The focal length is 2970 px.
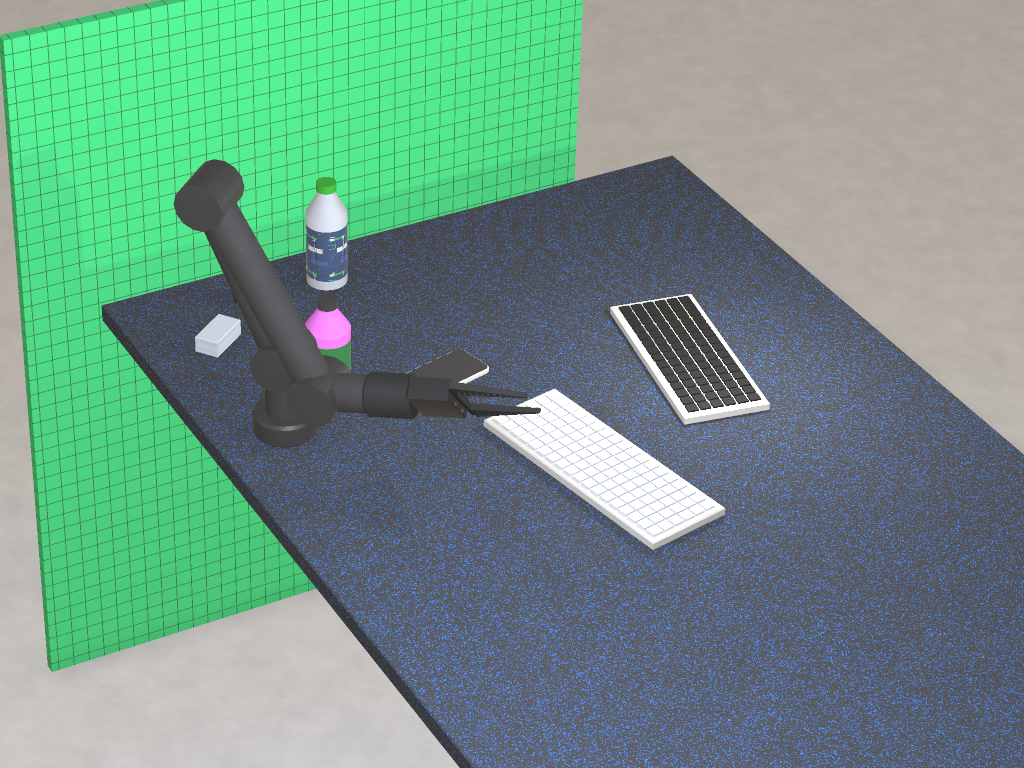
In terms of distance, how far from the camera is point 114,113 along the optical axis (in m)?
4.621

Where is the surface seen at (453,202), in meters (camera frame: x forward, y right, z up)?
(5.055, -0.100, 0.309)

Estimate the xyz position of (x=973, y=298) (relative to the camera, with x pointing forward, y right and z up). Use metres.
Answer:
(6.231, 0.969, 0.180)

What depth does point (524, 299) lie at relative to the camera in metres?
4.442

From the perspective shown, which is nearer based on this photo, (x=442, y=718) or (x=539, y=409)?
(x=442, y=718)

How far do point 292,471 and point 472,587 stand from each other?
0.351 meters

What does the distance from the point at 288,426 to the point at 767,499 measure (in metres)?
0.666

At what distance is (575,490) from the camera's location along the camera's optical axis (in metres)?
4.036

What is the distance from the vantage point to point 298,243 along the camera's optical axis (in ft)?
16.187

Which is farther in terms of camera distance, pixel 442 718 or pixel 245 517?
pixel 245 517

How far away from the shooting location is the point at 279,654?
5205 millimetres

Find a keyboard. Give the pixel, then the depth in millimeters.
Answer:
(689,359), 4290 millimeters

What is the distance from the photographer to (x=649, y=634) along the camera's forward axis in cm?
379.5

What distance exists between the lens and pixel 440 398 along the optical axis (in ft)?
13.007

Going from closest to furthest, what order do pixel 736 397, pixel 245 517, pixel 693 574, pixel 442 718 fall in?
pixel 442 718
pixel 693 574
pixel 736 397
pixel 245 517

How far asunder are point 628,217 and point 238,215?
87.3 centimetres

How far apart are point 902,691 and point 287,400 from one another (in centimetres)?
93.0

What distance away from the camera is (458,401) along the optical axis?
400.0 centimetres
